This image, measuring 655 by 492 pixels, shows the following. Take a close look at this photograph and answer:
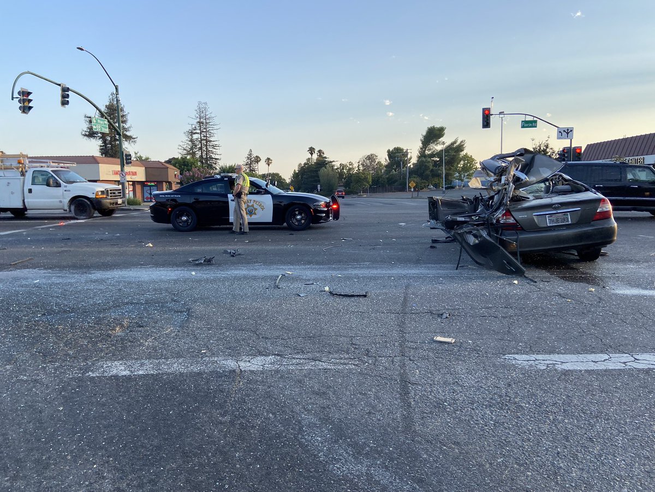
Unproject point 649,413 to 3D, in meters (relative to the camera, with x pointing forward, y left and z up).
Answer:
(3.09, -2.02, -1.05)

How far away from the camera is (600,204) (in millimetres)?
7422

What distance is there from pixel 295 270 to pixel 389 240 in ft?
12.9

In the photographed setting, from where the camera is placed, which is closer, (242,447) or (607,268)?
(242,447)

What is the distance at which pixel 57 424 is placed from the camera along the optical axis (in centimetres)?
306

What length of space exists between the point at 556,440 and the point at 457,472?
2.29 feet

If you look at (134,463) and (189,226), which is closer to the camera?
(134,463)

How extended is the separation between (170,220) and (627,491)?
12.5m

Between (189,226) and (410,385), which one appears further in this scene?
(189,226)

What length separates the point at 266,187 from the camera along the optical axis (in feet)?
43.4

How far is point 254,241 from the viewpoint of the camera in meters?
11.3

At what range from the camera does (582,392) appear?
3395 millimetres

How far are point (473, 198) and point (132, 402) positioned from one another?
8.24m

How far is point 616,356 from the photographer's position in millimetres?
3990

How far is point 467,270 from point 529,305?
1.93 meters

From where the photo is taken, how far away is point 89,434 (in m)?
2.95

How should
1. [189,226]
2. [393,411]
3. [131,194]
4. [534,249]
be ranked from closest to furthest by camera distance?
[393,411]
[534,249]
[189,226]
[131,194]

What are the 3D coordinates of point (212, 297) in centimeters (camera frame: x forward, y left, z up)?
(605, 141, -63)

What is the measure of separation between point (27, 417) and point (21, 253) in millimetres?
7846

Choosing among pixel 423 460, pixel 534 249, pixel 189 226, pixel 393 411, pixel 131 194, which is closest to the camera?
pixel 423 460

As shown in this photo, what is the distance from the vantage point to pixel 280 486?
2455 mm

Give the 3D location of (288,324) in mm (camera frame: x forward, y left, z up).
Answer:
(4930, 390, -788)

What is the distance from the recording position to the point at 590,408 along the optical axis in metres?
3.17
